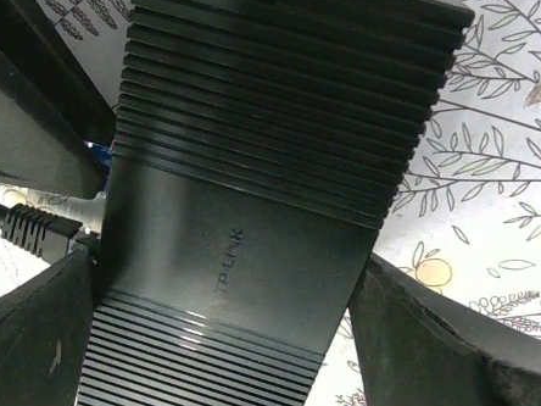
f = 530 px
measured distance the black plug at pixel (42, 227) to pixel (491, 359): 12.2 centimetres
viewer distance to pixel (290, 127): 11.2 centimetres
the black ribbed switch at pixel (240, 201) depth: 12.2 centimetres
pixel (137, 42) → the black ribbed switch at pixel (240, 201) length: 4.2 centimetres
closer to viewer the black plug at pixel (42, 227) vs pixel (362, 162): pixel (362, 162)
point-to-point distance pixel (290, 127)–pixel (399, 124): 2.2 centimetres
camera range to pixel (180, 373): 14.7 centimetres
